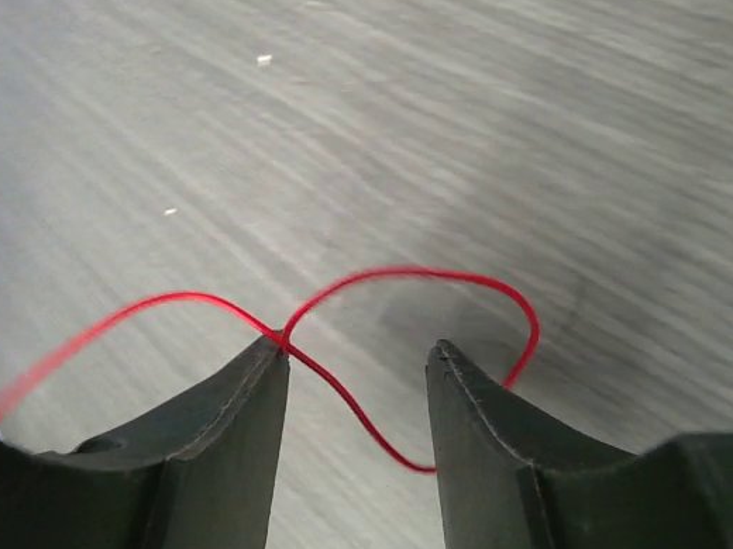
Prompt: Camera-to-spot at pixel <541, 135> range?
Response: approx. 0.131m

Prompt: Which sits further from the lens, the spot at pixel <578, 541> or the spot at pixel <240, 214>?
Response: the spot at pixel <240, 214>

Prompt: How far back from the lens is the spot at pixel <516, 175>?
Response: approx. 0.136m

